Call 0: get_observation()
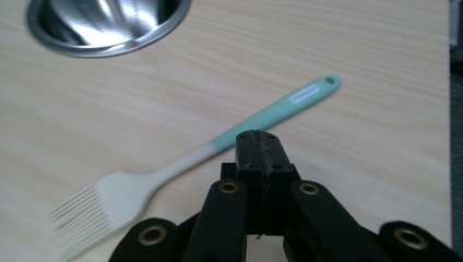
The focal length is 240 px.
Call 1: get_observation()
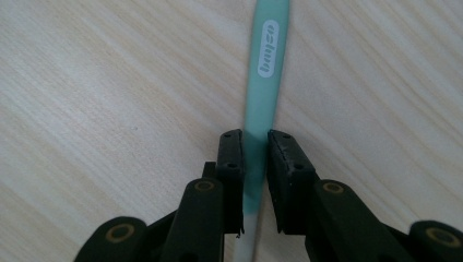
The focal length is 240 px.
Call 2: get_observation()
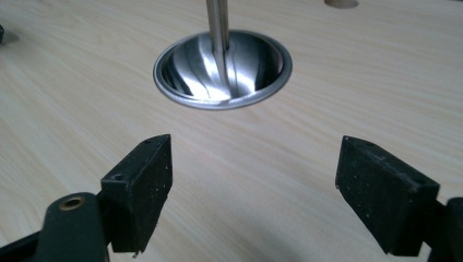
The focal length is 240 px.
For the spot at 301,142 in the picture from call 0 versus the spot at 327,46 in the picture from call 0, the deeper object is the spot at 327,46 in the picture from call 0.
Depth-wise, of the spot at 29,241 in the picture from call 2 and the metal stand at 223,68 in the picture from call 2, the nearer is the spot at 29,241 in the picture from call 2.
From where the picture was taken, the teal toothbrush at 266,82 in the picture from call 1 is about 10.9 cm away.
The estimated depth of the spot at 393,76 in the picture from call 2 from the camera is 22.7 cm.
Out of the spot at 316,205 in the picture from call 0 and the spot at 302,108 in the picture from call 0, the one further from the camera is the spot at 302,108 in the picture from call 0.
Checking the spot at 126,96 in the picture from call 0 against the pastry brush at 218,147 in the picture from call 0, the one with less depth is the pastry brush at 218,147 in the picture from call 0.
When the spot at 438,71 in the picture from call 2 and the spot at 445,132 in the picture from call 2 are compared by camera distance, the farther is the spot at 438,71 in the picture from call 2.
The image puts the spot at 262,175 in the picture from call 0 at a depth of 7.5 cm.
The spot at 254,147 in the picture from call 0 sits 8.9 cm from the camera.
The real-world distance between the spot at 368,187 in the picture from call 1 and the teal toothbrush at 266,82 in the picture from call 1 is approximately 7.4 cm.
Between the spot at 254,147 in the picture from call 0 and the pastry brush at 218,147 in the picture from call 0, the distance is 6.3 cm.
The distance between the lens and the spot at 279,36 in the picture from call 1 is 10.8 cm.
